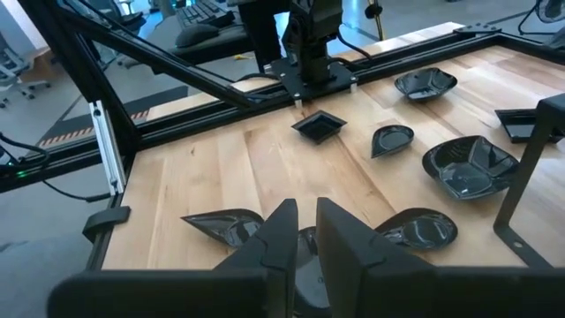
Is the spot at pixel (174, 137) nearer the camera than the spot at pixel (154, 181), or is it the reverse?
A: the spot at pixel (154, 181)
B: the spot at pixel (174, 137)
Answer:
A
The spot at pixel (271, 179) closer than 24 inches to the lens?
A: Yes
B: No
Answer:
A
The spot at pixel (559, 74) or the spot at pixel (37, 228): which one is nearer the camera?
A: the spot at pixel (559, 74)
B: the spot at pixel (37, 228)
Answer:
A
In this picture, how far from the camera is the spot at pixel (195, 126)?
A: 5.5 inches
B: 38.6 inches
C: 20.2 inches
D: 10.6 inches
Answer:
C
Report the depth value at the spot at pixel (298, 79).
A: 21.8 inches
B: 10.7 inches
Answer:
A
